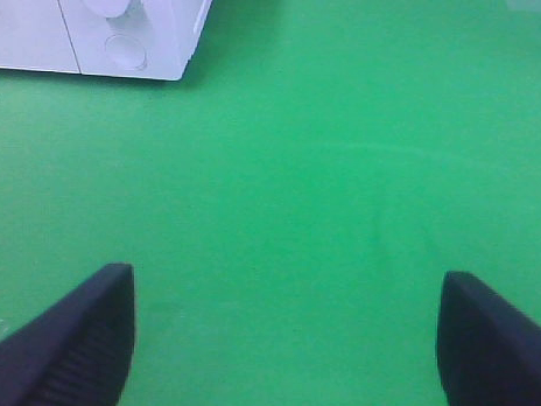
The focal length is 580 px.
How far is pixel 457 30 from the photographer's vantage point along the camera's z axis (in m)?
0.598

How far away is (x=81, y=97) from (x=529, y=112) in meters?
0.409

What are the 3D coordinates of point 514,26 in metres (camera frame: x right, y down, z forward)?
(0.260, -0.188, 0.603)

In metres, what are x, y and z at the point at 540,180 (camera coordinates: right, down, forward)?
(0.221, -0.019, 0.472)

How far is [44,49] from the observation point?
0.511 m

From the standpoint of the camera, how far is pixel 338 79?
1.803ft

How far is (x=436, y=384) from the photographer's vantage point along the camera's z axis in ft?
1.213

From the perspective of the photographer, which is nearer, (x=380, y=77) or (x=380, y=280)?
(x=380, y=280)

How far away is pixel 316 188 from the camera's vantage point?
1.530ft

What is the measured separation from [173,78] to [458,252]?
0.934ft

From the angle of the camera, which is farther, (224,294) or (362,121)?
(362,121)

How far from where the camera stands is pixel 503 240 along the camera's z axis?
1.427 ft

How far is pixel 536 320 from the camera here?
0.395 meters

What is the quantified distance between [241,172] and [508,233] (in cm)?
21.3

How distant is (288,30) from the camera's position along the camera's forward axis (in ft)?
1.961

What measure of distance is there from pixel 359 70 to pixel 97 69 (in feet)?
0.802

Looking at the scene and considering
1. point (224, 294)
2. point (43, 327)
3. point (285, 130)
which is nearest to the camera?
point (43, 327)
